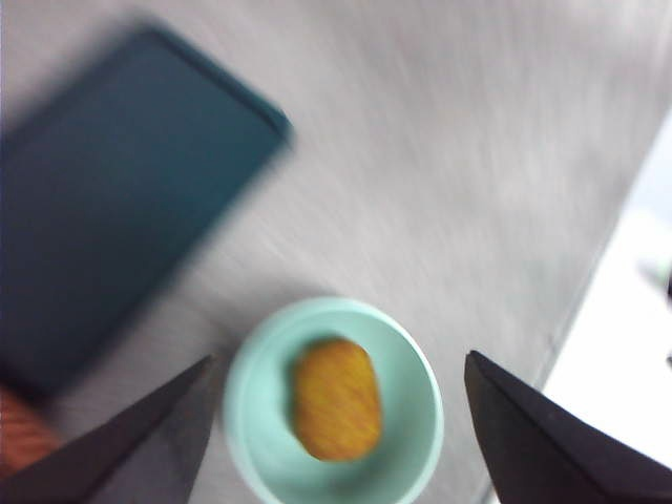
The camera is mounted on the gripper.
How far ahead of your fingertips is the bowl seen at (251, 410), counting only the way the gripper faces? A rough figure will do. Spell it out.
fourteen centimetres
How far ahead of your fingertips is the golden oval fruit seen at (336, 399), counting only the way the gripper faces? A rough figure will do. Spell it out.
thirteen centimetres
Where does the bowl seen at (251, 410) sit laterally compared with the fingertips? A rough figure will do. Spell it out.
left six centimetres
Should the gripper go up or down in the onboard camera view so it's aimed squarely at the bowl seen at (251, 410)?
down
